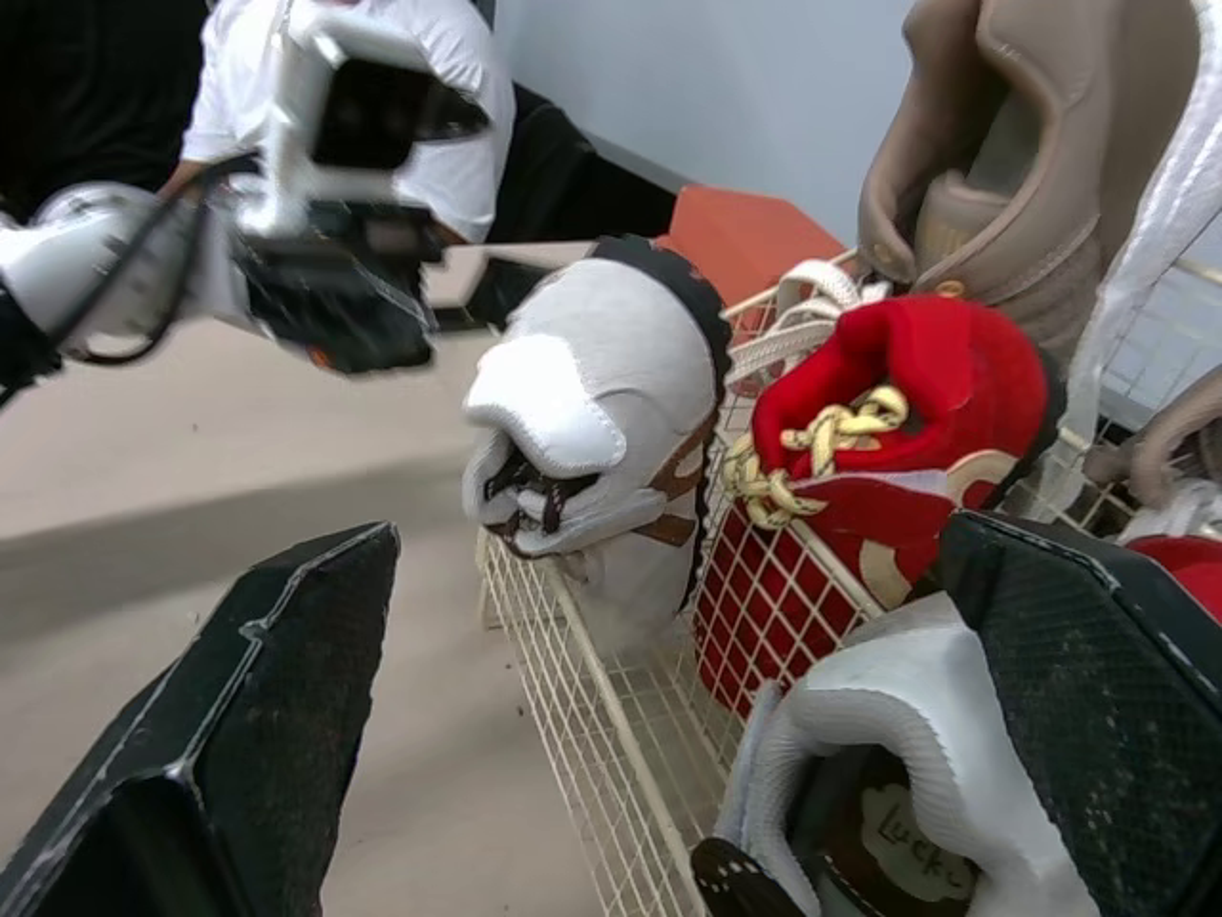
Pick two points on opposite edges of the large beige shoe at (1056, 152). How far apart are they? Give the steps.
Physical size ≈ 8.0 cm
Endpoints: (908, 87), (1140, 190)
Apparent size = √((1140 - 908)² + (190 - 87)²) = 254 px
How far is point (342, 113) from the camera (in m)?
0.245
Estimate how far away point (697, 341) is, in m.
0.217
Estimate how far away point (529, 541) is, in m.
0.222
